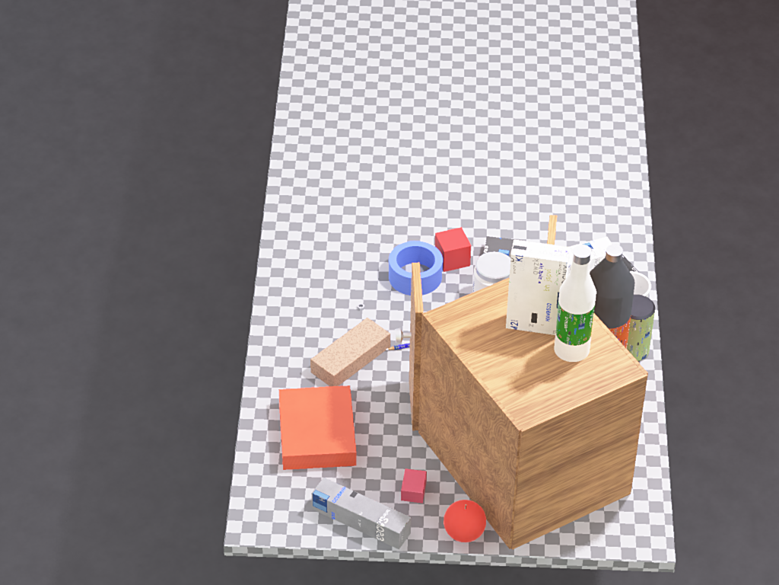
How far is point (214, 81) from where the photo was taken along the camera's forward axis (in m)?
5.62

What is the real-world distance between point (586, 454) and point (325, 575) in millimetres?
1044

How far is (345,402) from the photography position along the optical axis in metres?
3.85

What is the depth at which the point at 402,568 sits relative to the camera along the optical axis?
448.6 cm

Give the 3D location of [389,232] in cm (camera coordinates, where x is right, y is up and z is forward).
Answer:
(0.1, 12.0, 423.1)

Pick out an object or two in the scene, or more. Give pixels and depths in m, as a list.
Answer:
- box (350, 353): 3.945 m
- bottle (576, 308): 3.469 m

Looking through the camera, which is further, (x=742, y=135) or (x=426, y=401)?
(x=742, y=135)

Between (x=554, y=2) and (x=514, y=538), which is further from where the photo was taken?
(x=554, y=2)

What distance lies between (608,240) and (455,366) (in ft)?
2.29

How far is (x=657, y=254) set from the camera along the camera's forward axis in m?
5.17

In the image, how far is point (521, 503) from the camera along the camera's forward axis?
358.9cm

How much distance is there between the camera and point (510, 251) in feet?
13.63

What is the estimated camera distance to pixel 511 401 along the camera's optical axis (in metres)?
3.50

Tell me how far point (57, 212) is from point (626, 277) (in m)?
1.95

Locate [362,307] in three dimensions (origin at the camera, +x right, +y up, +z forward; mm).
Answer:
(-52, -29, 4073)

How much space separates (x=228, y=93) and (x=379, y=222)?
1449mm

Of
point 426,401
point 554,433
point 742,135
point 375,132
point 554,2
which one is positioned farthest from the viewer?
point 742,135

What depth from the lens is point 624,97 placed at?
14.881 ft
